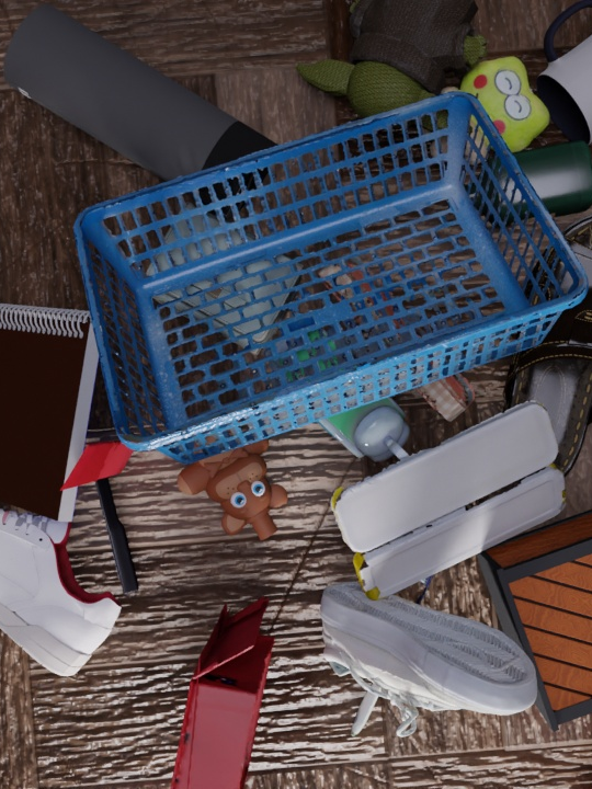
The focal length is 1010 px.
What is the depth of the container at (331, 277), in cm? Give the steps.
Edge pixels: (101, 370), (558, 225)
Physical size across the line of sight ~ 39.1 cm
Apparent size = sqrt((558 - 101)**2 + (370 - 225)**2) = 479 px
Distance = focal length * physical size / apparent size = 1010 * 39.1 / 479 = 82.4 cm
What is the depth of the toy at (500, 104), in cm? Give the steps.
Edge pixels: (478, 63), (540, 133)
Physical size across the line of sight ~ 8.8 cm
Apparent size = sqrt((540 - 478)**2 + (133 - 63)**2) = 94 px
Distance = focal length * physical size / apparent size = 1010 * 8.8 / 94 = 94.6 cm
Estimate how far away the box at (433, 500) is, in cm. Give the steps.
Edge pixels: (350, 549), (559, 447)
Physical size across the line of sight ~ 20.4 cm
Apparent size = sqrt((559 - 350)**2 + (549 - 447)**2) = 233 px
Distance = focal length * physical size / apparent size = 1010 * 20.4 / 233 = 88.4 cm
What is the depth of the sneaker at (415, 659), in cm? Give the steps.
Edge pixels: (326, 659), (530, 659)
Physical size across the line of sight ~ 17.5 cm
Apparent size = 530 - 326 = 204 px
Distance = focal length * physical size / apparent size = 1010 * 17.5 / 204 = 86.6 cm
